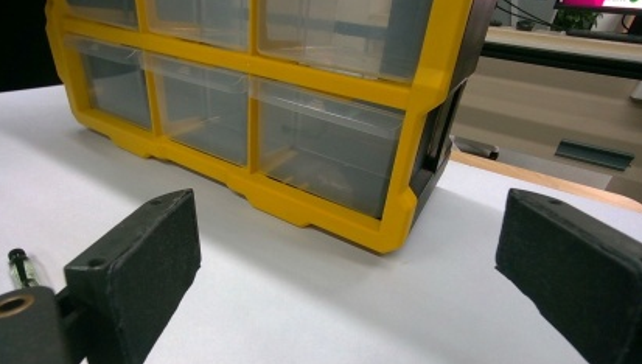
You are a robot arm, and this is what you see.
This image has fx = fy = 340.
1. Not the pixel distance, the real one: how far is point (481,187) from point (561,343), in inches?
roughly 7.4 in
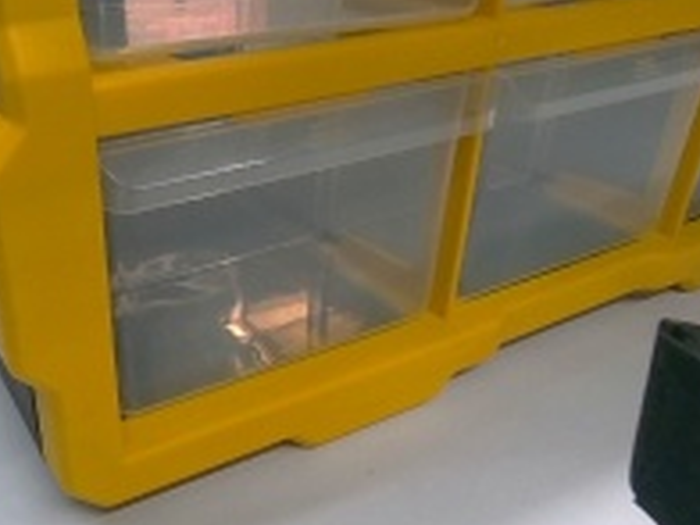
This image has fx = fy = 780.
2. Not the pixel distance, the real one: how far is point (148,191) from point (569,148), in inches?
roughly 6.6 in
